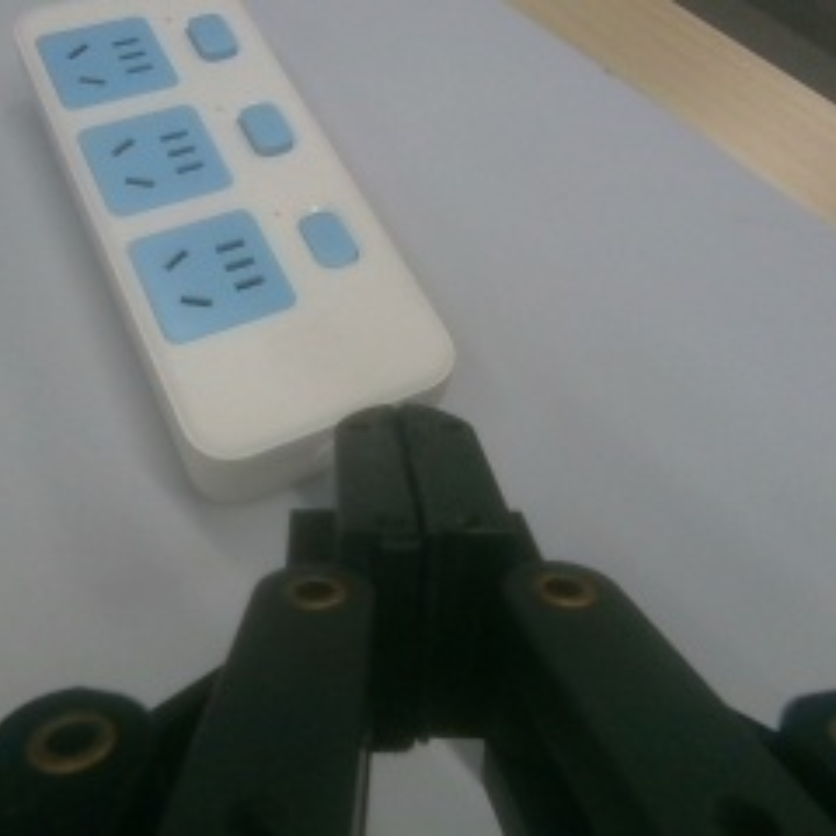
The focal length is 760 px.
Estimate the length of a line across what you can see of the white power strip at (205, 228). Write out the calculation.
Physical size: about 7.1 cm
Edges: (108, 268), (347, 171)
Apparent size = sqrt((347 - 108)^2 + (268 - 171)^2) = 258 px
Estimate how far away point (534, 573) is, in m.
0.076
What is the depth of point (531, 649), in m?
0.066
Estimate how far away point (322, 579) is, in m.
0.075
